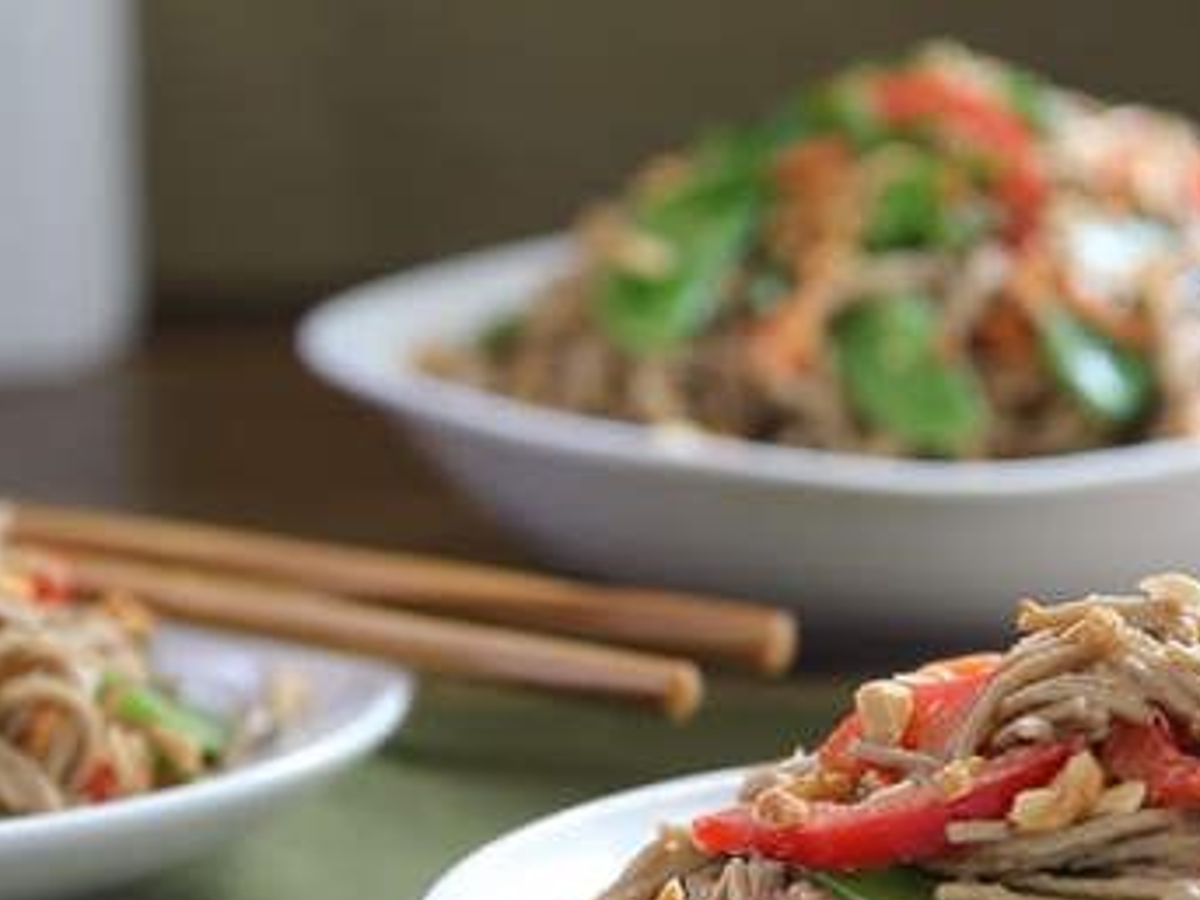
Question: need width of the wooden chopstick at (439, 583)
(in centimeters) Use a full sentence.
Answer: The real width of the wooden chopstick at (439, 583) is roughly 0.8 cm.

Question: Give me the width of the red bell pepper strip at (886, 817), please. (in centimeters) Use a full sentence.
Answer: The real-world width of the red bell pepper strip at (886, 817) is close to 0.8 cm.

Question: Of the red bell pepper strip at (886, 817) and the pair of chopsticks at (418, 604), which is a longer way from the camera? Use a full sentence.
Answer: Of the red bell pepper strip at (886, 817) and the pair of chopsticks at (418, 604), the one sitting further away is the pair of chopsticks.

